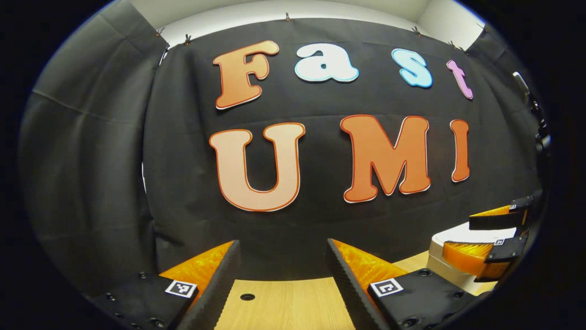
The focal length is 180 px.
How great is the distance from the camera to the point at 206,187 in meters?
0.533

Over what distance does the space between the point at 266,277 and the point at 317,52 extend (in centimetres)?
99.2

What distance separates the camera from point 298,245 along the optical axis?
0.541m

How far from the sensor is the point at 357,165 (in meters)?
0.537

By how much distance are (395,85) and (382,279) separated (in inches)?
28.58

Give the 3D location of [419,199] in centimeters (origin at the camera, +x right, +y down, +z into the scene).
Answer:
(48.6, 14.6, 54.6)

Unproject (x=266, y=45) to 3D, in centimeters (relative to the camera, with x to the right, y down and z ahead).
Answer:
(-9.5, -54.3, 56.1)

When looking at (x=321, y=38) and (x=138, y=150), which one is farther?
(x=321, y=38)

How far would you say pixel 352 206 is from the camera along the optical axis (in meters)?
0.542

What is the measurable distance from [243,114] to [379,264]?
1.856 feet

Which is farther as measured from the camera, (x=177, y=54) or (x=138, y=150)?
(x=177, y=54)

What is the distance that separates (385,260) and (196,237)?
717 millimetres

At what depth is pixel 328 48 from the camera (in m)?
0.550

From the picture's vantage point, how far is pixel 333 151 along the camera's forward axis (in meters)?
0.538

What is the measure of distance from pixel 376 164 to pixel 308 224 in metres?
0.308

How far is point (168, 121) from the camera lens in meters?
0.487

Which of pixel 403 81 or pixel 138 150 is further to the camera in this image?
pixel 403 81

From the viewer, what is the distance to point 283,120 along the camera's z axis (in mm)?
538

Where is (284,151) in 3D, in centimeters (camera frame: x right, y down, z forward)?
(-2.7, -4.5, 53.4)

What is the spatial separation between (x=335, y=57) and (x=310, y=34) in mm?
181

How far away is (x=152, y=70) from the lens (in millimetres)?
482
